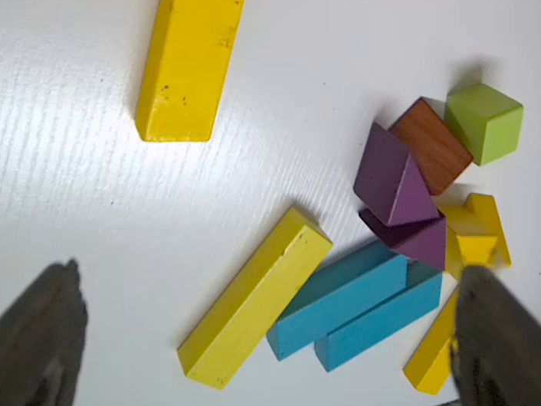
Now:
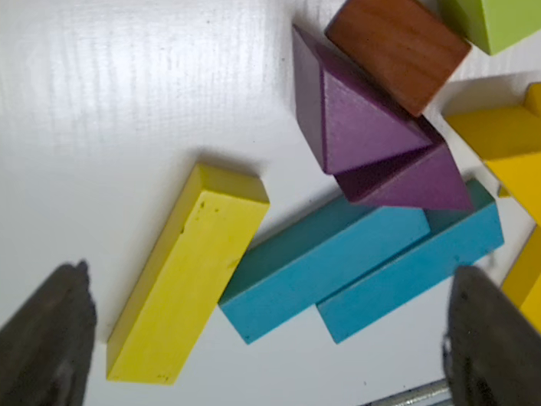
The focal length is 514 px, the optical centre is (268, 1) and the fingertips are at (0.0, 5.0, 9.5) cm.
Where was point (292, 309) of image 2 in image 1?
[313, 335]
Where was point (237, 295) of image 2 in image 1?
[290, 315]
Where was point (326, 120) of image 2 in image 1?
[399, 186]
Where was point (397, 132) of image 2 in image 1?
[427, 204]
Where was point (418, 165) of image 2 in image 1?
[429, 230]
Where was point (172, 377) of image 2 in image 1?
[224, 382]
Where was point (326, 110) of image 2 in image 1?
[401, 179]
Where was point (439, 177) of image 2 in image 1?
[436, 241]
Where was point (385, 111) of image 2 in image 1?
[425, 188]
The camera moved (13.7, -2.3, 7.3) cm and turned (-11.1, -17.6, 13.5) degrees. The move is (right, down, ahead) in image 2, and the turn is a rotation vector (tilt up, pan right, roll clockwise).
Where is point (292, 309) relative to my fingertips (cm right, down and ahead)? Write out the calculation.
In image 1: (313, 335)
Lens distortion: small
Corrected for the turn = (313, 335) rotated by (11.1, 17.6, -13.5) degrees = (536, 195)
Parallax in x = 536 - 292 = 244 px
Pixels from centre = 536 - 268 = 268 px
Depth = (focal length * move right - pixels from centre * move ahead) / parallax = (514 * 13.7 - 268 * 7.3) / 244 = (7041.8 - 1956.4) / 244 = 5085.4 / 244 = 20.8 cm
Right of the camera: about 0.9 cm
Down from the camera: about 11.7 cm
From the fingertips = (right, down, depth) - fingertips = (0.9, 11.7, 20.8) - (0.0, 5.0, 9.5) = (0.9, 6.7, 11.3) cm
Would the fingertips close on that exact spot? no
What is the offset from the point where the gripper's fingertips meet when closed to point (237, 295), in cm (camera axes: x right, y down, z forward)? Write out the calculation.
In image 1: (290, 315)
Lens distortion: small
Corrected for the turn = (290, 315) rotated by (11.1, 17.6, -13.5) degrees = (507, 179)
Parallax in x = 507 - 237 = 270 px
Pixels from centre = 507 - 268 = 239 px
Depth = (focal length * move right - pixels from centre * move ahead) / parallax = (514 * 13.7 - 239 * 7.3) / 270 = (7041.8 - 1744.7) / 270 = 5297.1 / 270 = 19.6 cm
Right of the camera: about -1.2 cm
Down from the camera: about 10.5 cm
From the fingertips = (right, down, depth) - fingertips = (-1.2, 10.5, 19.6) - (0.0, 5.0, 9.5) = (-1.2, 5.5, 10.1) cm
Would the fingertips close on that exact spot? no
